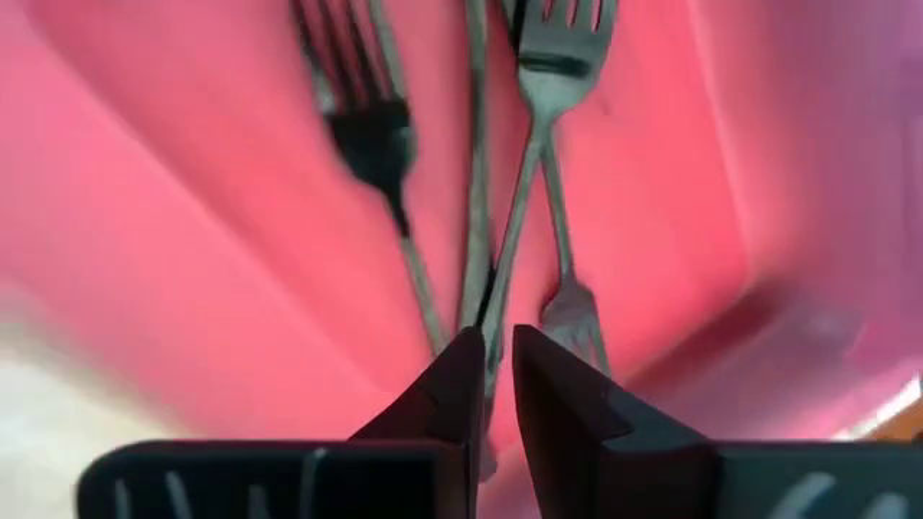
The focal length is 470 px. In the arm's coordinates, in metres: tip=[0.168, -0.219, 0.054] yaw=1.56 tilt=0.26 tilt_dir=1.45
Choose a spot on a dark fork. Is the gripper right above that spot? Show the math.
Dark fork: pixel (367, 114)
Spot straight below the gripper: (441, 250)
Offset right in the image ≈ -0.023 m
Offset up in the image ≈ 0.047 m
Image right, in the arm's axes = (cos(yaw), sin(yaw)) = (cos(1.56), sin(1.56)) = (0.011, 1.000)
Image up, in the arm's axes = (-sin(yaw), cos(yaw)) = (-1.000, 0.011)
Move = offset right × image right + offset up × image up = -0.023 × (0.011, 1.000) + 0.047 × (-1.000, 0.011) = (-0.047, -0.022) m
Goal = tip + move = (0.168, -0.219) + (-0.047, -0.022) = (0.121, -0.241) m
Length of the move = √((-0.047)² + (-0.022)²) = 0.052 m
Lined up (within 0.02 m)? 0.052 ≥ 0.02, so no
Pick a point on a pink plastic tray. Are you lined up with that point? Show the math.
Pink plastic tray: pixel (199, 244)
Spot straight below the gripper: (441, 250)
Offset right in the image ≈ -0.076 m
Offset up in the image ≈ 0.010 m
Image right, in the arm's axes = (cos(yaw), sin(yaw)) = (cos(1.56), sin(1.56)) = (0.011, 1.000)
Image up, in the arm's axes = (-sin(yaw), cos(yaw)) = (-1.000, 0.011)
Move = offset right × image right + offset up × image up = -0.076 × (0.011, 1.000) + 0.010 × (-1.000, 0.011) = (-0.011, -0.076) m
Goal = tip + move = (0.168, -0.219) + (-0.011, -0.076) = (0.157, -0.295) m
Length of the move = √((-0.011)² + (-0.076)²) = 0.077 m
Lined up (within 0.02 m)? 0.077 ≥ 0.02, so no
